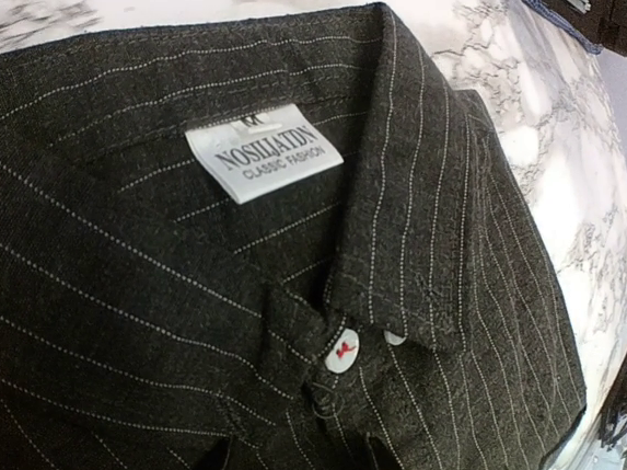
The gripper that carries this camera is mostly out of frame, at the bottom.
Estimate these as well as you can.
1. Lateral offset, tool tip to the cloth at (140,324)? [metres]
0.035 left
